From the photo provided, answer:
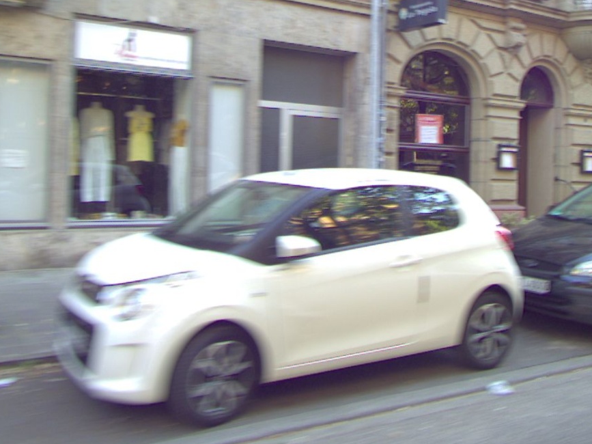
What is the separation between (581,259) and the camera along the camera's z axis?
243 inches

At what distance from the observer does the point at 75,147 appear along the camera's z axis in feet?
30.6

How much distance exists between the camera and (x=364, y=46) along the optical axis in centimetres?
1081

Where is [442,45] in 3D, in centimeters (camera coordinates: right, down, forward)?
(268, -309, 1204)

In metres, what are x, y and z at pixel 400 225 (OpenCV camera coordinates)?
(0.75, 0.02, 4.87)

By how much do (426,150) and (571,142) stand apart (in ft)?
10.2

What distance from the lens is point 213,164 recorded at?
9.69 metres

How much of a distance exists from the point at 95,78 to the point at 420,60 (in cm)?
678

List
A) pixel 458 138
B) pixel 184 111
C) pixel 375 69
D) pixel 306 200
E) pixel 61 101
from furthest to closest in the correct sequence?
pixel 458 138
pixel 375 69
pixel 184 111
pixel 61 101
pixel 306 200

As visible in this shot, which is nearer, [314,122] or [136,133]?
[136,133]

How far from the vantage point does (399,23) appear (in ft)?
35.8

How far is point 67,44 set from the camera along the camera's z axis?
8372 millimetres

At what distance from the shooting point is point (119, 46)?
28.6ft

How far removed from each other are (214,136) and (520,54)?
6647mm

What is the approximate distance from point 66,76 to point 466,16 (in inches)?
288

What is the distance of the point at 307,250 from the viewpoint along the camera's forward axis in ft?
14.0

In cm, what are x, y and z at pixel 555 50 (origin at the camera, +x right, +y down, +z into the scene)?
(519, -330, 1332)

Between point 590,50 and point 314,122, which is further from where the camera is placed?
point 590,50

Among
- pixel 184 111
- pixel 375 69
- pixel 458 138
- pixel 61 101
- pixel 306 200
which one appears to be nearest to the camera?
pixel 306 200

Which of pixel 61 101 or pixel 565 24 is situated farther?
pixel 565 24

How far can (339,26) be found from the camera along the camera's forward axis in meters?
10.5

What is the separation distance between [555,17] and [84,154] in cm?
951

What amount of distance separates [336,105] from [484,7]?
3.64 m
